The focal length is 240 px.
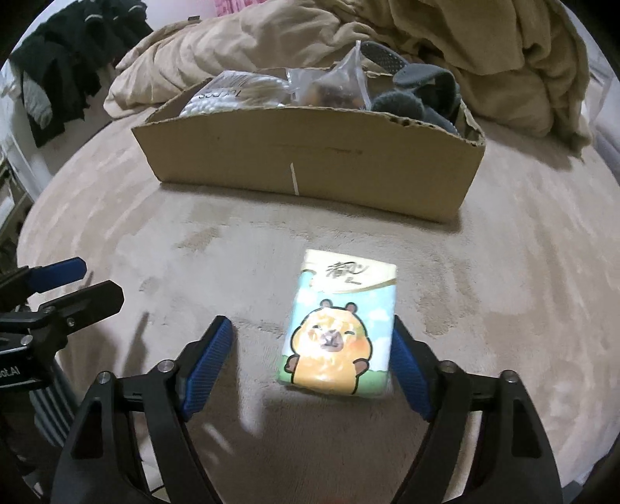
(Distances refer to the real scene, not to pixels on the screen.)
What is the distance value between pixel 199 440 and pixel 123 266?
13.6cm

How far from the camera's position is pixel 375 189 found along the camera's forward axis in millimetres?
138

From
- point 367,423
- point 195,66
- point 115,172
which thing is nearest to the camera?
point 367,423

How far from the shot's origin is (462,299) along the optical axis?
112mm

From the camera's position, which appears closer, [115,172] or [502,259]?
[502,259]

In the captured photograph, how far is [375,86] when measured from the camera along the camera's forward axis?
6.88 inches

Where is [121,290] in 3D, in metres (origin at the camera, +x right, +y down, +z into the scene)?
(-0.103, 0.020, 0.102)

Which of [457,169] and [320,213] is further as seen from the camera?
[320,213]

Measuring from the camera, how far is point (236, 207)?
0.542 feet

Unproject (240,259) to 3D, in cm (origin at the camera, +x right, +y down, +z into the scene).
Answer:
(-4.0, 0.3, 14.1)

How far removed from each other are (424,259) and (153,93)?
62.6 cm

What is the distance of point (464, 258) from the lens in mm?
127

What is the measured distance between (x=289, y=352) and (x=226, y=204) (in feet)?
0.399

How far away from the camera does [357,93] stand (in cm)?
15.0

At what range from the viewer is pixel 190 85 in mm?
336

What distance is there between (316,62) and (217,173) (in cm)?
24.0

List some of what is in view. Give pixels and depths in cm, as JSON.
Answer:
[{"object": "tan plush bedspread", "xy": [155, 240], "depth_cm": 15.5}]

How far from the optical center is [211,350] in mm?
87
